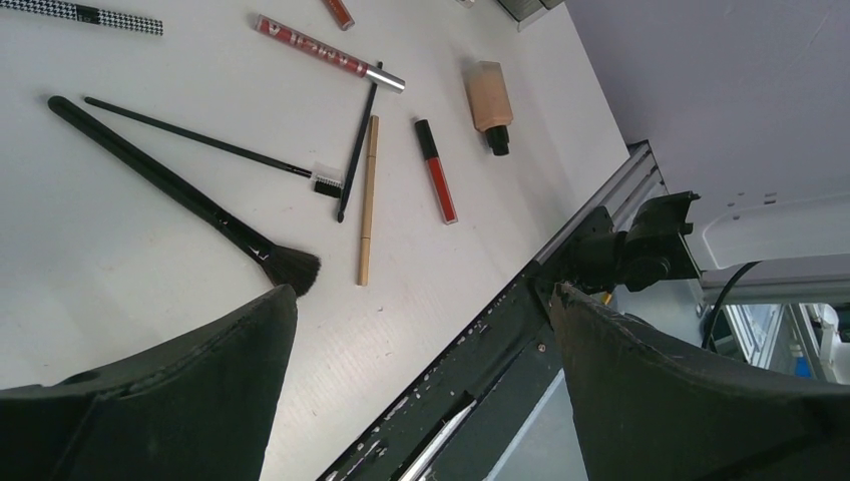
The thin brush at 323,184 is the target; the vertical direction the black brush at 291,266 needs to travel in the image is up.
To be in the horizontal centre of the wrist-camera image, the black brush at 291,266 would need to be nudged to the right.
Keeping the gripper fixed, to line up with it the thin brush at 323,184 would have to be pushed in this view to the right.
